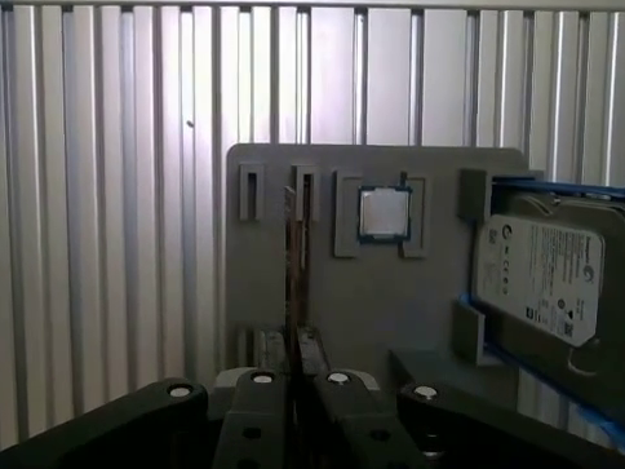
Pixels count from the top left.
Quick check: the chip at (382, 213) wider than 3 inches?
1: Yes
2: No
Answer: 2
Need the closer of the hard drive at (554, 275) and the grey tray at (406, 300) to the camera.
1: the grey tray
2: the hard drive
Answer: 2
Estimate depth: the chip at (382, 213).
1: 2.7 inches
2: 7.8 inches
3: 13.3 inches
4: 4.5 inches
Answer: 3
